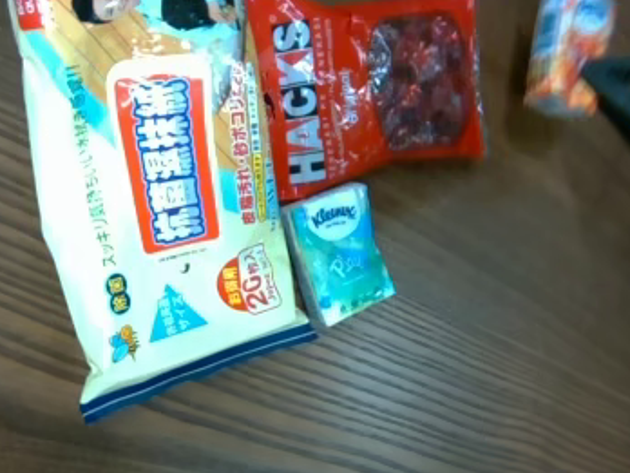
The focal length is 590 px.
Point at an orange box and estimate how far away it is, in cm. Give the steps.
Location: (576, 15)
Opposite edges: (535, 41), (602, 55)
Span in the image = sqrt((602 - 535)**2 + (55 - 41)**2) = 68 px
True span ~ 4.5 cm
Depth = focal length * true span / span in the image = 590 * 4.5 / 68 = 39.0 cm
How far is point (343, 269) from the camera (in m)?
0.338
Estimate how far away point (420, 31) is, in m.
0.346
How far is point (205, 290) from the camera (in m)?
0.310
